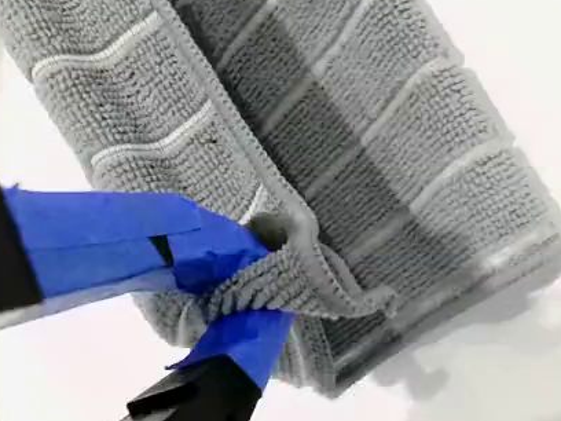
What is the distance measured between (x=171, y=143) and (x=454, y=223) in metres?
0.077

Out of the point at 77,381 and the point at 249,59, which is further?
the point at 77,381

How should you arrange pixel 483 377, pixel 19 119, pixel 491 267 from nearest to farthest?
pixel 491 267
pixel 483 377
pixel 19 119

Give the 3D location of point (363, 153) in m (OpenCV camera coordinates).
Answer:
(0.022, -0.015, 0.164)

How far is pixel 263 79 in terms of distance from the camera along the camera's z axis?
17.7 centimetres

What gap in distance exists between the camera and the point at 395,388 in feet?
0.673

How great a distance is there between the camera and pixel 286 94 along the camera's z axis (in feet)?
0.571

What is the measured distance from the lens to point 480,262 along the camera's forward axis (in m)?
0.151

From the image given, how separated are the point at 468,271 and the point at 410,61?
55 millimetres

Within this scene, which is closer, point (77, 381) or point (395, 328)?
point (395, 328)

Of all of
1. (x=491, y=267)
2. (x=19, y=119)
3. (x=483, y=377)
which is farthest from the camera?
(x=19, y=119)

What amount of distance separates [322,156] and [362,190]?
15mm

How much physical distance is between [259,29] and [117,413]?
0.192 m

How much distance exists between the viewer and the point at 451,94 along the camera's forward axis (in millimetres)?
150

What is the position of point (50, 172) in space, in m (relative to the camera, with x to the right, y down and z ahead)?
(-0.100, -0.017, 0.283)

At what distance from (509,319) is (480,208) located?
0.157 feet

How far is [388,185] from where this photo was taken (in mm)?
161

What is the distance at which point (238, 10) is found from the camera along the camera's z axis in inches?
7.05

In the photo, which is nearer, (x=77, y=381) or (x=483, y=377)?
(x=483, y=377)

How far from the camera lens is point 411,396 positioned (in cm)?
20.3

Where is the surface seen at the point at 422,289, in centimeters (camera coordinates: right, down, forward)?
(3.7, 2.1, 15.9)

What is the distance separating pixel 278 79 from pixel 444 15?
50mm

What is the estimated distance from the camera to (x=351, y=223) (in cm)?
16.7
